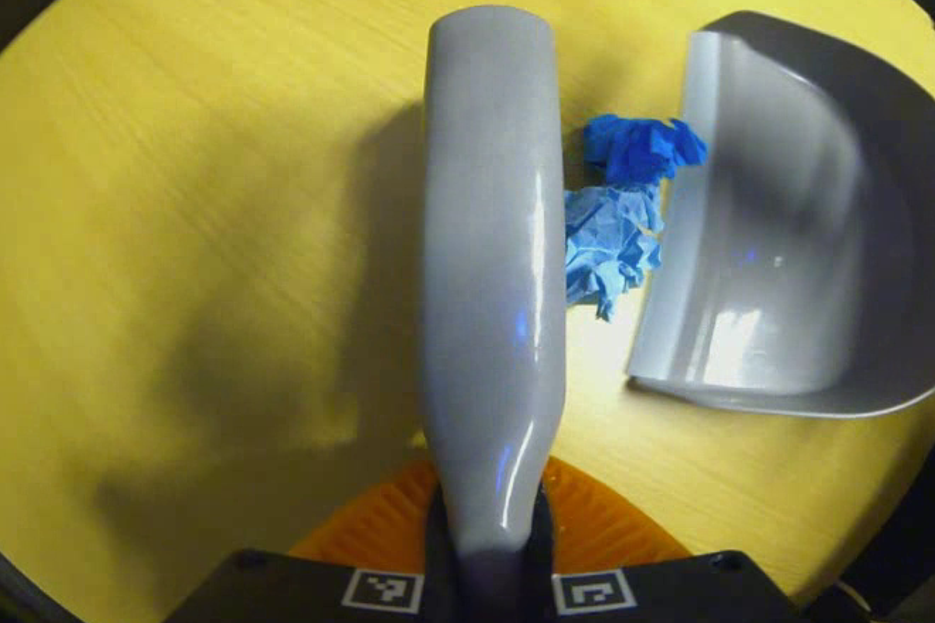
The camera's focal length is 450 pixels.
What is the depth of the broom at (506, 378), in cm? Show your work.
True size ≈ 3.0 cm
Opposite edges: (421, 378), (565, 378)
Apparent size = 565 − 421 = 144 px
Depth = focal length × true size / apparent size = 450 × 3.0 / 144 = 9.4 cm
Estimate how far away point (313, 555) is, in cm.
7.1
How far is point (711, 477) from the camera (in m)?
0.17
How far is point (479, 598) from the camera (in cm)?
7.3
